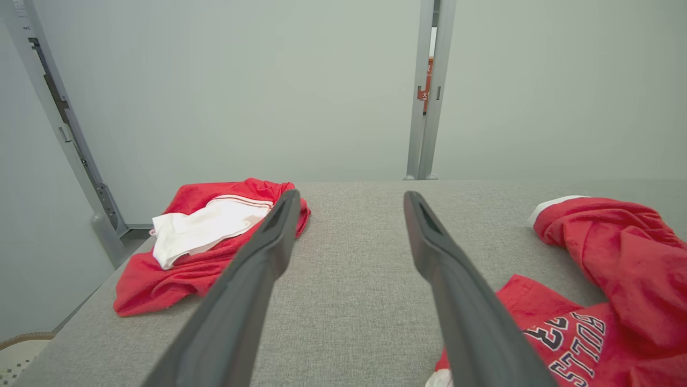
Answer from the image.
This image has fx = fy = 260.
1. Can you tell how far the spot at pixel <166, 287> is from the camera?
245mm
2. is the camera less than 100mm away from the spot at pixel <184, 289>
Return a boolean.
false
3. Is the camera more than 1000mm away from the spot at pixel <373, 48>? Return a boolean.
false
